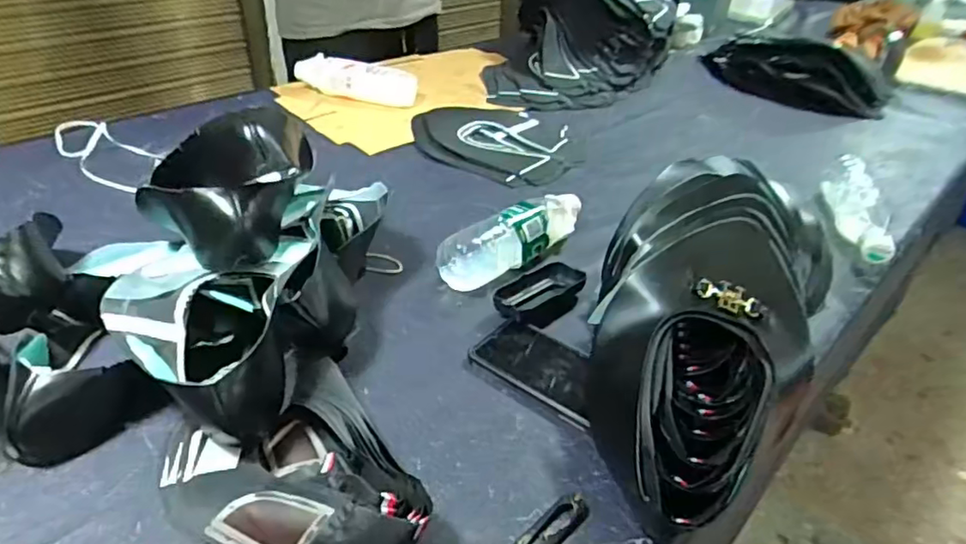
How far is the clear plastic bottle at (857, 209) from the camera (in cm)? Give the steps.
Endpoints: (838, 157), (886, 263)
Physical size ~ 15.7 cm
Apparent size = sqrt((886 - 838)**2 + (263 - 157)**2) = 116 px
Focal length ~ 600 px
Depth = focal length * physical size / apparent size = 600 * 15.7 / 116 = 81.2 cm
